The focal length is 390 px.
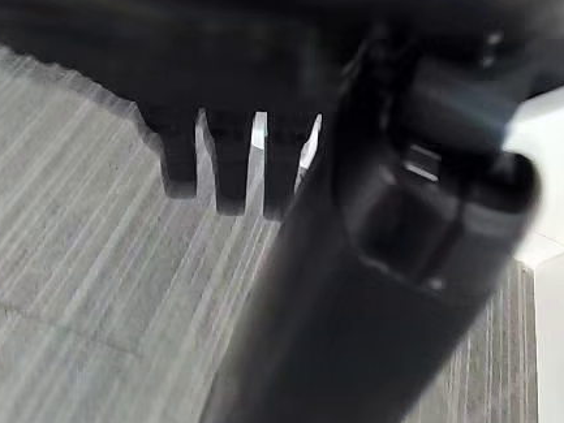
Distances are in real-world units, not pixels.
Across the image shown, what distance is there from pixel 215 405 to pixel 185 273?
0.621m

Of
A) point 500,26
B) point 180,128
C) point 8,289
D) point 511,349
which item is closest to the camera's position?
point 500,26

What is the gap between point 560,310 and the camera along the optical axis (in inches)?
29.45

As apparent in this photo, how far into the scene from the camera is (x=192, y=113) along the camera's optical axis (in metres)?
0.110

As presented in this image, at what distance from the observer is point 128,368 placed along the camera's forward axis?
0.593 m

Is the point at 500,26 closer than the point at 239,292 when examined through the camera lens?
Yes

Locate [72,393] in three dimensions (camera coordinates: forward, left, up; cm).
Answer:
(56.7, 29.0, -25.2)

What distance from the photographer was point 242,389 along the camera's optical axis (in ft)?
0.228

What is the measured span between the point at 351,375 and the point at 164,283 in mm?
637

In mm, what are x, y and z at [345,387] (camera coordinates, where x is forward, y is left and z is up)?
(65, -10, -29)

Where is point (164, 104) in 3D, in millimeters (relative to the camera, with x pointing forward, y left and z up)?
(67, 20, 18)

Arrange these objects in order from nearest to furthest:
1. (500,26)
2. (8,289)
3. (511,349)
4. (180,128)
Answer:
(500,26) → (180,128) → (8,289) → (511,349)

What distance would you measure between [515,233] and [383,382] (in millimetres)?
31

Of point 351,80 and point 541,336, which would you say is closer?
point 351,80

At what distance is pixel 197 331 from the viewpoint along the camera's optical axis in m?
0.639

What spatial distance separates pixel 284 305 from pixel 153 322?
622 millimetres

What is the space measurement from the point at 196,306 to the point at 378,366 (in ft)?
2.057

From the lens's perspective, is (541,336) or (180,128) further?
(541,336)

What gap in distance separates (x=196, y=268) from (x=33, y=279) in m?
0.239

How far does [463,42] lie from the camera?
1.92 inches

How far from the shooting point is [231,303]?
2.203 ft

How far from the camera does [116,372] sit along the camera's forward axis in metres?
0.589

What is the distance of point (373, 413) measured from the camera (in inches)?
2.71
